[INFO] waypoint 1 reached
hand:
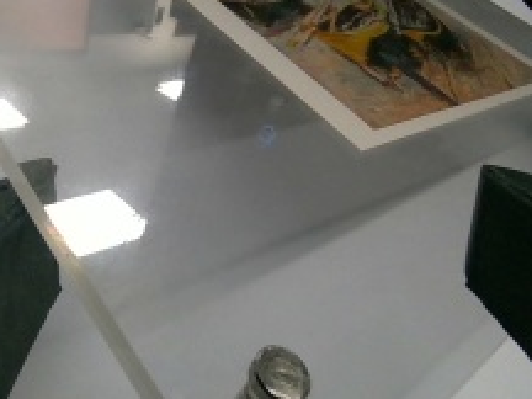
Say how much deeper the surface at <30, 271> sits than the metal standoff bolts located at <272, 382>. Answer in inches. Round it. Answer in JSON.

{"value_in": 1}

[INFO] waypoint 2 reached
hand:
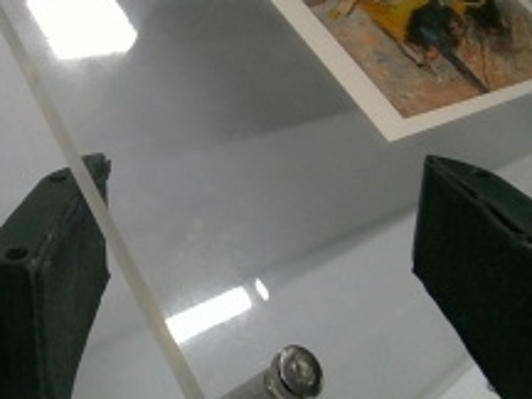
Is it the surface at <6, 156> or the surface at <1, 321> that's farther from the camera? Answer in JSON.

{"value": "surface at <6, 156>"}

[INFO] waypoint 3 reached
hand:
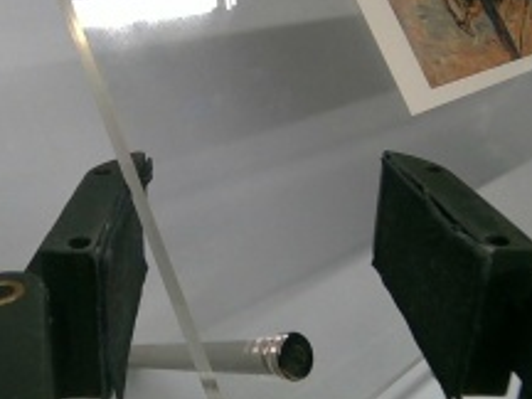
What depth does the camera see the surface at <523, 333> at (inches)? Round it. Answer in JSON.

{"value_in": 3}

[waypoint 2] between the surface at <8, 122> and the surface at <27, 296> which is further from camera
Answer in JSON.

{"value": "surface at <8, 122>"}

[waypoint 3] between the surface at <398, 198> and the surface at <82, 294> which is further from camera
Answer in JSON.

{"value": "surface at <398, 198>"}

